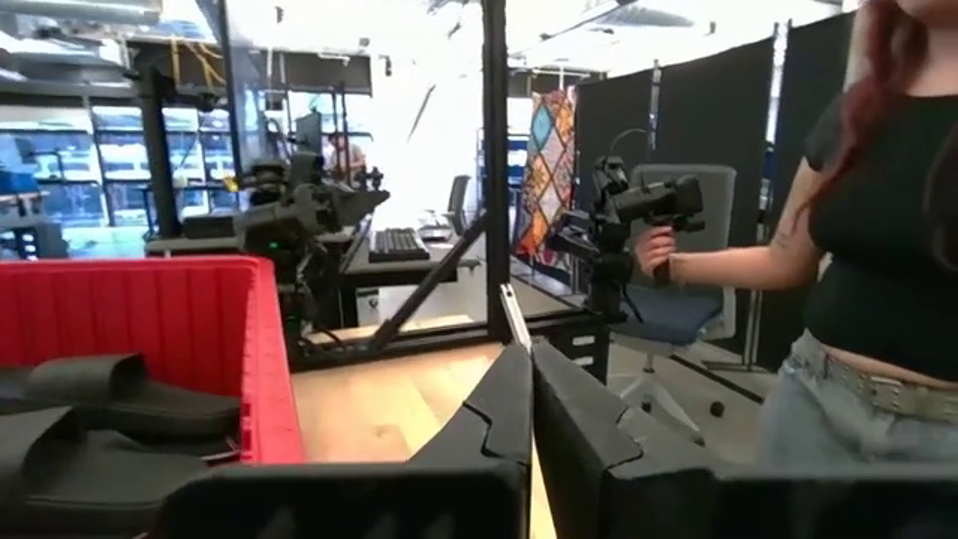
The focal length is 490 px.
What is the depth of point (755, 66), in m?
2.169
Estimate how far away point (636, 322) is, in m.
1.835
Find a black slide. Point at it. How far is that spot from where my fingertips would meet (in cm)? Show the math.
Where the fingertips would meet: pixel (527, 358), depth ≈ 11.0 cm
Black slide: pixel (181, 419), depth ≈ 50.6 cm
Forward = object depth - fingertip depth = 50.6 - 11.0 = 39.6 cm
Right of the fingertips ≈ -32.8 cm
Down from the fingertips ≈ 13.5 cm
Total distance = √(forward² + right² + down²) = √(39.6² + (-32.8)² + 13.5²) = 53.2 cm
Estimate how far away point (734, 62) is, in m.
2.274
